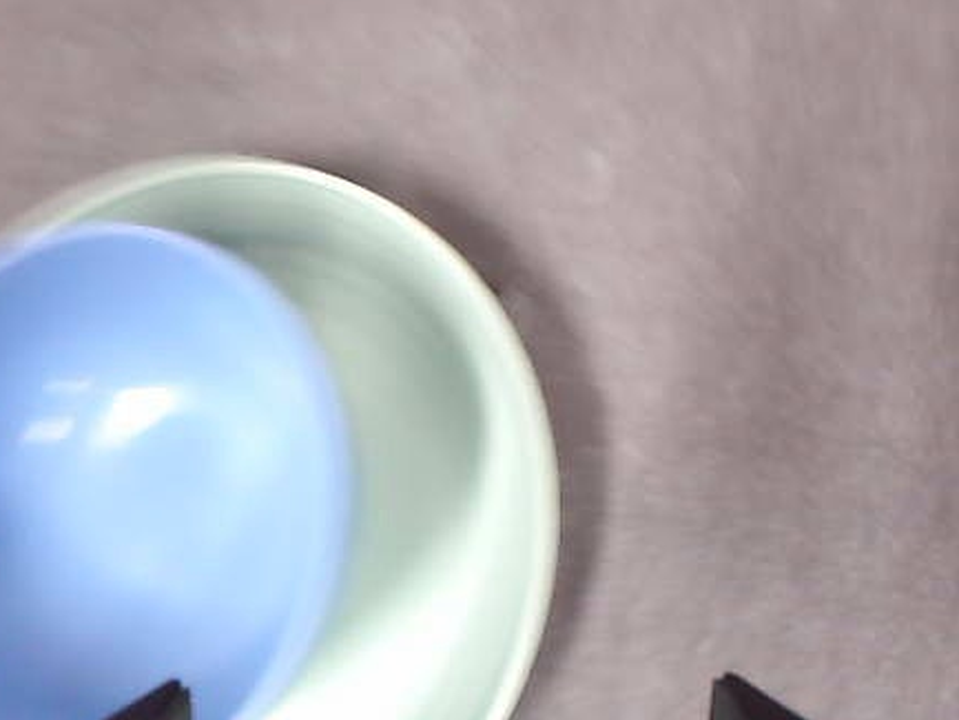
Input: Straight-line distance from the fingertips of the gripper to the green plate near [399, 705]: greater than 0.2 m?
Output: Nope
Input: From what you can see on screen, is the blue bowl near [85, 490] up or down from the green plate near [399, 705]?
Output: up
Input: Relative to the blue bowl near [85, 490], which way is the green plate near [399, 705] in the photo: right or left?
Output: right
